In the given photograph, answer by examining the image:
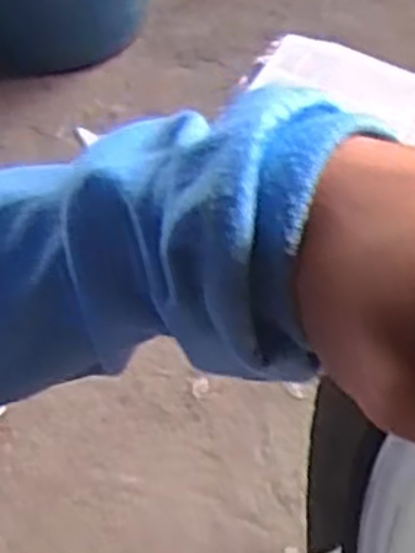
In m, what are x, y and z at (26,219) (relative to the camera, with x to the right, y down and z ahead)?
(-0.050, -0.016, 0.254)

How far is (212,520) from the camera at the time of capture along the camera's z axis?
0.719 m

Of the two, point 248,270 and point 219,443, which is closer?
point 248,270

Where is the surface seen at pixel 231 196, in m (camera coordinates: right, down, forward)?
(0.005, -0.018, 0.202)

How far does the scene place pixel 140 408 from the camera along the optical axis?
77.5 cm

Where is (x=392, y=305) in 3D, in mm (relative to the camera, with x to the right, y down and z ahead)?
(37, 6, 184)

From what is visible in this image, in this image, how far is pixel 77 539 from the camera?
2.326 ft

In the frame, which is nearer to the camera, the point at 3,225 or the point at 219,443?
the point at 3,225

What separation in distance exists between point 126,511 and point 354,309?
0.568 meters

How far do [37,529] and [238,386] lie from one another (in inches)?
7.85

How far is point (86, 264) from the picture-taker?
0.810 feet

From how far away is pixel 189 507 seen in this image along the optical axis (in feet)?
2.374

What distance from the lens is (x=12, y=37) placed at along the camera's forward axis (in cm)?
104.7

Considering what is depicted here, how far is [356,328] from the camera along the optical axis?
0.189 metres

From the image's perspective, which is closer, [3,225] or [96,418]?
[3,225]

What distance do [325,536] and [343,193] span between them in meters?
0.331

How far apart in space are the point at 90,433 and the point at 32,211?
1.730 feet

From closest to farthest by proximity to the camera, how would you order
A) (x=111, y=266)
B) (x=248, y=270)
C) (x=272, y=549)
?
(x=248, y=270), (x=111, y=266), (x=272, y=549)

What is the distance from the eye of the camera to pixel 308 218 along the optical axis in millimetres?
201

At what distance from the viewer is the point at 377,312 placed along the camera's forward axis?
186 mm

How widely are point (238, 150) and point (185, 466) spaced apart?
0.569m

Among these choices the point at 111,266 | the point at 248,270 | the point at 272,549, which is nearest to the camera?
the point at 248,270

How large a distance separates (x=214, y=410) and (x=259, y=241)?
22.86 inches
